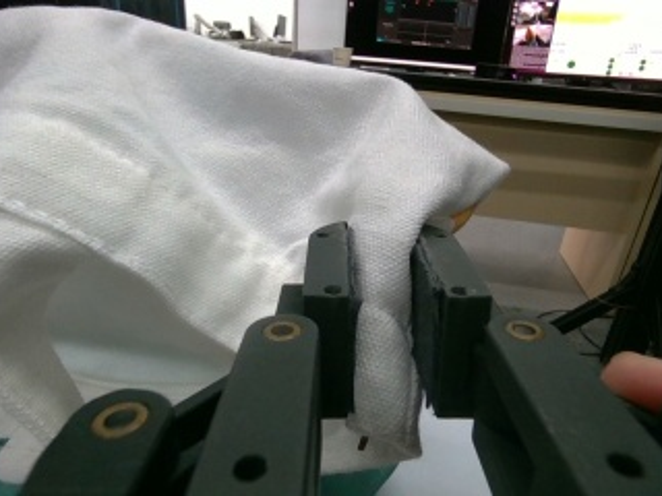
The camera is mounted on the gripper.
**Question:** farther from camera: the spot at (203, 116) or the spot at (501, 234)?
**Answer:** spot at (501, 234)

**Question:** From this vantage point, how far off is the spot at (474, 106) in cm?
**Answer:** 144.4

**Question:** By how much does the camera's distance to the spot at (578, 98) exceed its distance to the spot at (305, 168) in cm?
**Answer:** 89.1

